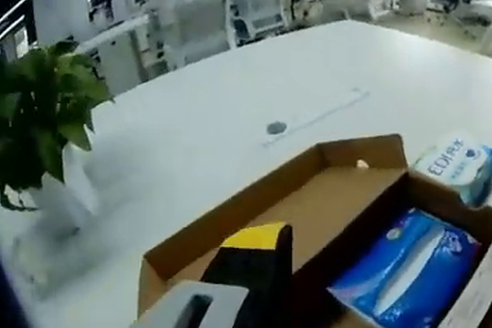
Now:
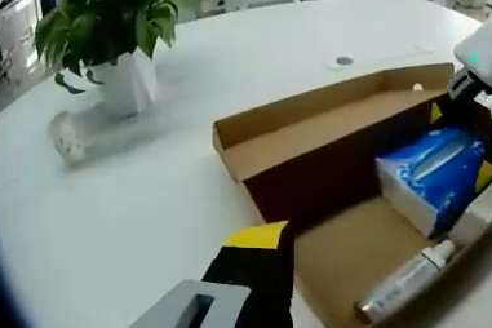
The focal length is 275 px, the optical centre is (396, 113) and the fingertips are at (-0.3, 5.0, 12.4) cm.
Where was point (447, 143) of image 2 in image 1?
[412, 246]
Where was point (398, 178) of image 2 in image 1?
[362, 314]
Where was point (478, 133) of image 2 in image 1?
[448, 215]
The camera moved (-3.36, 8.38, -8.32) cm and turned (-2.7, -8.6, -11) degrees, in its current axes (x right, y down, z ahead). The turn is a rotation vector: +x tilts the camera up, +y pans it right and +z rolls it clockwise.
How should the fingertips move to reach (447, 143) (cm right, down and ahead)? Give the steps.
In image 1: (412, 246)
Lens distortion: too large to triangulate
Depth by eye ~ 32.1 cm
Right of the camera = (x - centre x) * depth / focal length = (447 - 396) * 32.1 / 275 = 6.0 cm
Down from the camera = (y - centre y) * depth / focal length = (143 - 113) * 32.1 / 275 = 3.5 cm
From the fingertips = (right, down, depth) - fingertips = (6.0, 3.5, 32.1) - (-0.3, 5.0, 12.4) = (6.3, -1.5, 19.7) cm
Is that point where the fingertips would close? no
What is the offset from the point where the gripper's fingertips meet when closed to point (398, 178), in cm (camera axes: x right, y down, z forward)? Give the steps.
In image 1: (362, 314)
Lens distortion: too large to triangulate
Depth by eye ~ 28.3 cm
Right of the camera = (x - centre x) * depth / focal length = (398 - 396) * 28.3 / 275 = 0.2 cm
Down from the camera = (y - centre y) * depth / focal length = (178 - 113) * 28.3 / 275 = 6.7 cm
From the fingertips = (right, down, depth) - fingertips = (0.2, 6.7, 28.3) - (-0.3, 5.0, 12.4) = (0.5, 1.7, 15.9) cm
Is that point where the fingertips would close? no
